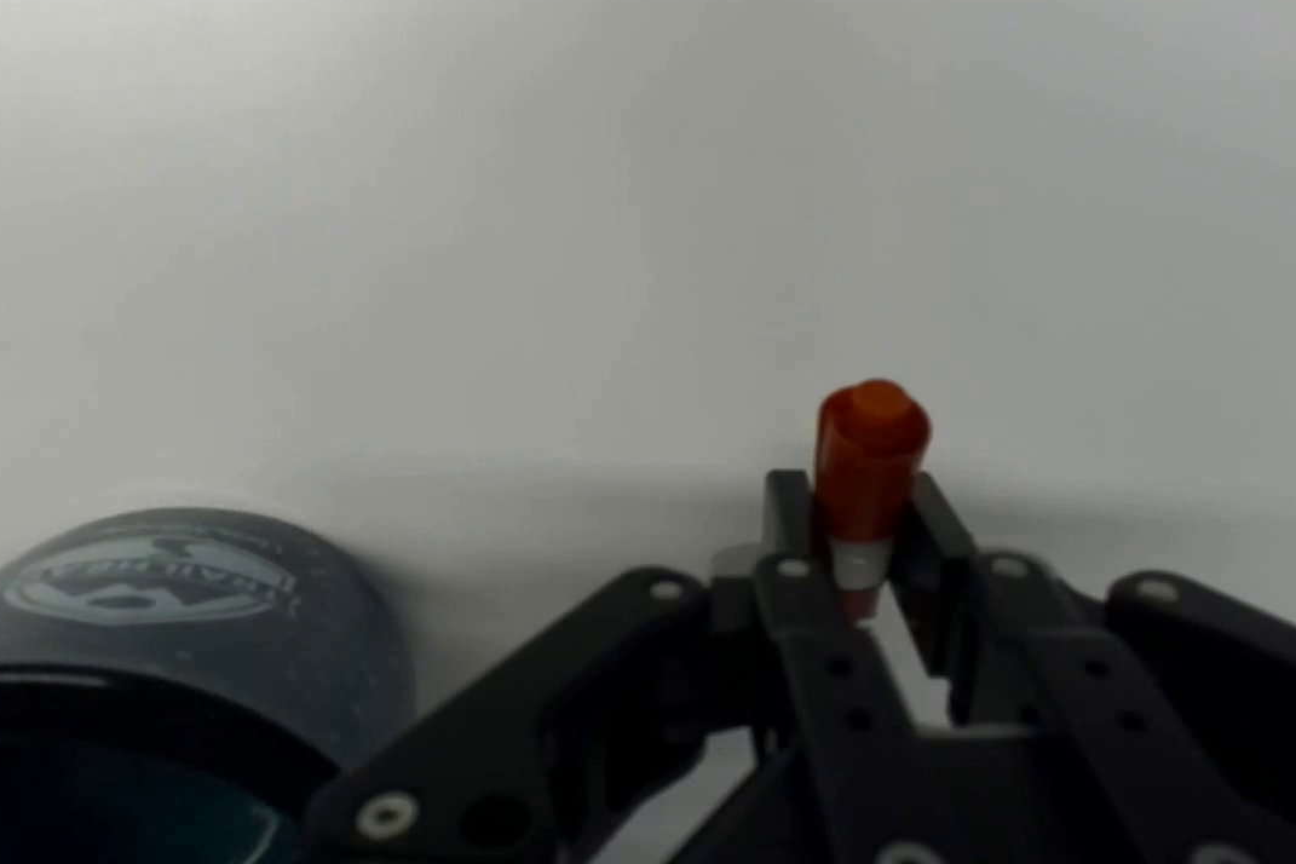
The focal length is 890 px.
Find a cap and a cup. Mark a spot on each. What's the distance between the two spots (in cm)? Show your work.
Cap: pixel (870, 472), depth ≈ 14.4 cm
Cup: pixel (165, 592), depth ≈ 14.1 cm
Offset in the image plane ≈ 11.4 cm
Depth offset = 14.4 − 14.1 = 0.3 cm
Total distance = √(offset in the image plane² + depth offset²) = √(11.4² + 0.3²) = 11.4 cm
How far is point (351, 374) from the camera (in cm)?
19.6
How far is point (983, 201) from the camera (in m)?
0.229
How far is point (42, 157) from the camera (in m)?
0.173
